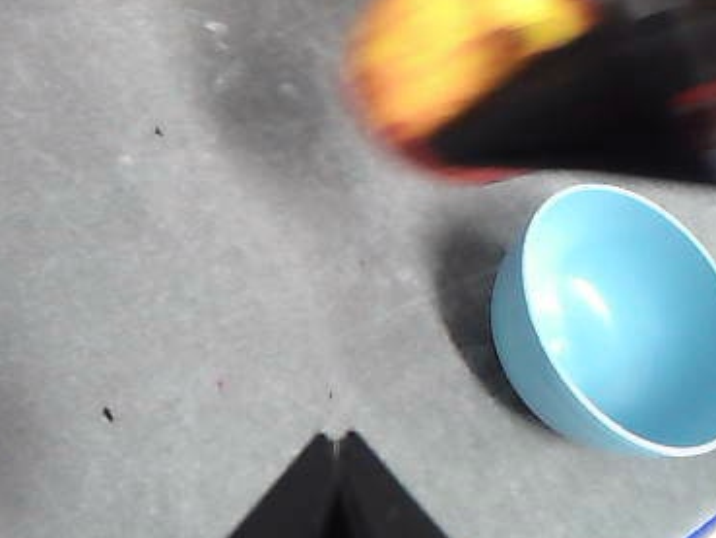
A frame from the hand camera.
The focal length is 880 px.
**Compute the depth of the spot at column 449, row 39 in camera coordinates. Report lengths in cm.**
roughly 23.3 cm

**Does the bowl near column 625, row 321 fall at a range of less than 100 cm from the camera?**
yes

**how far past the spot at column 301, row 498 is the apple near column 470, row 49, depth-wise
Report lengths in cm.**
roughly 13.1 cm

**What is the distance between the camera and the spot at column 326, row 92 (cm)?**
roughly 42.3 cm

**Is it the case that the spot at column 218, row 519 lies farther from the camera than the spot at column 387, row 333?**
no

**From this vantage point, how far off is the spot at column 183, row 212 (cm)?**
roughly 35.8 cm

